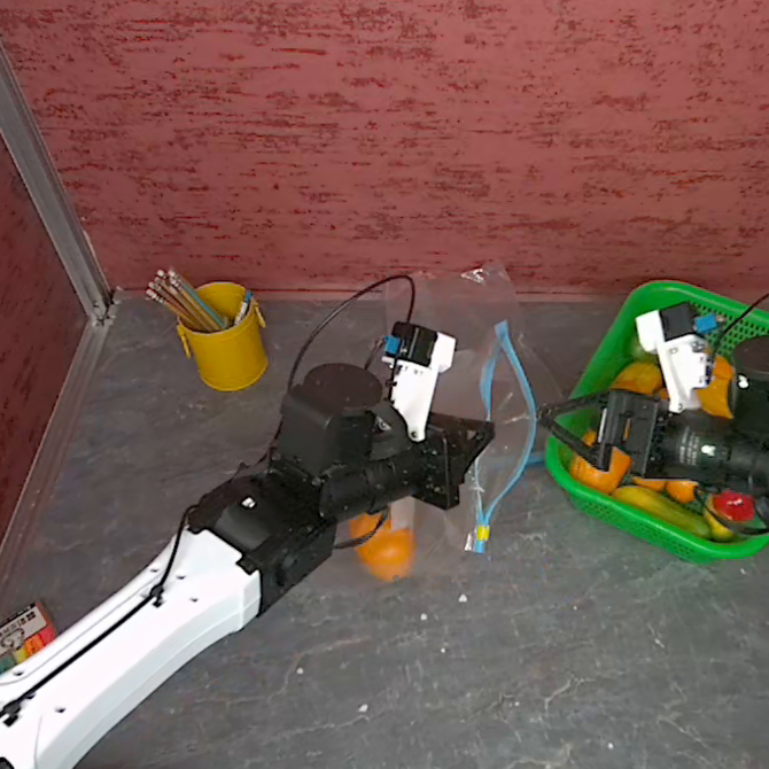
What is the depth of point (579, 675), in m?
0.883
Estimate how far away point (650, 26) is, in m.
0.931
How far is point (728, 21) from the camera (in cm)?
92.7
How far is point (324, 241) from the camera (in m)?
1.181
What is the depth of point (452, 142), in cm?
105.2
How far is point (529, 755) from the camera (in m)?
0.831
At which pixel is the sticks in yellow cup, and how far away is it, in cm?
(165, 286), 99.8 cm
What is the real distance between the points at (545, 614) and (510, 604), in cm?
4.1
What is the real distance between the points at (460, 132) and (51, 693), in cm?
78.9
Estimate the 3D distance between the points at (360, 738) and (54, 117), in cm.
82.2
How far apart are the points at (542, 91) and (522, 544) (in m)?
0.540
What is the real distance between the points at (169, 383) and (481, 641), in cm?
55.2
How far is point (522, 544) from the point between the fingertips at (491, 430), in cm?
26.9
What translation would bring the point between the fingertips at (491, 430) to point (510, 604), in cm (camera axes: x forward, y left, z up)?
17.5, -2.8, -20.6
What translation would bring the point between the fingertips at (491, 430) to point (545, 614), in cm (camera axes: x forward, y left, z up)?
16.8, -6.7, -21.6
